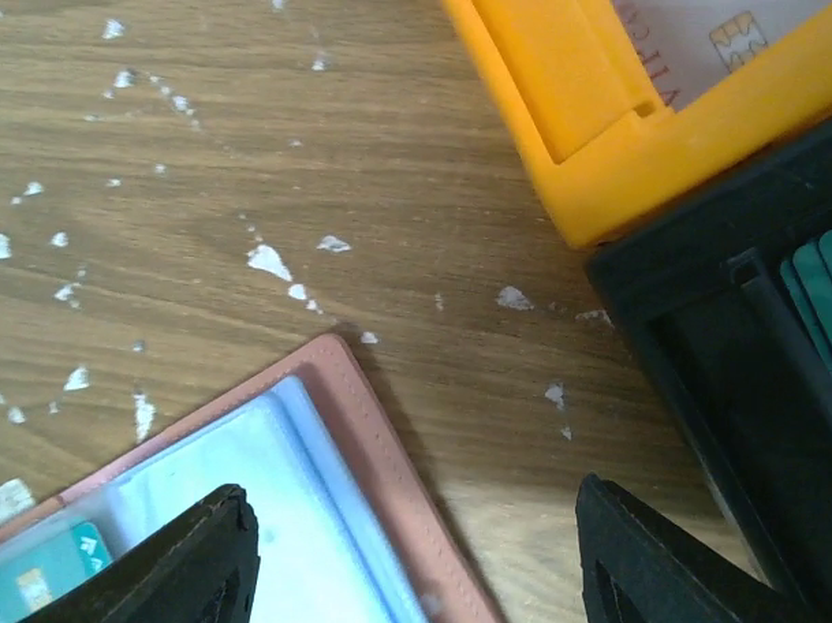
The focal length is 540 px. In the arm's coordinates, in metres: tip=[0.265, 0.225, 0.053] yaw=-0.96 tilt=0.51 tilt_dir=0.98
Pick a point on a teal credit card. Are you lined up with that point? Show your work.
Teal credit card: at (25, 584)
Going straight down, the gripper lands at: (450, 459)
Offset right in the picture ≈ -0.121 m
Offset up in the picture ≈ -0.039 m
Picture right, in the arm's axes = (cos(yaw), sin(yaw)) = (cos(-0.96), sin(-0.96)) = (0.574, -0.819)
Picture up, in the arm's axes = (-sin(yaw), cos(yaw)) = (0.819, 0.574)
Move = offset right × picture right + offset up × picture up = -0.121 × (0.574, -0.819) + (-0.039) × (0.819, 0.574) = (-0.101, 0.077) m
Target = tip + move = (0.265, 0.225) + (-0.101, 0.077) = (0.164, 0.302) m
Distance to move = √((-0.101)² + 0.077²) = 0.127 m
Lined up (within 0.02 m)? 0.127 ≥ 0.02, so no
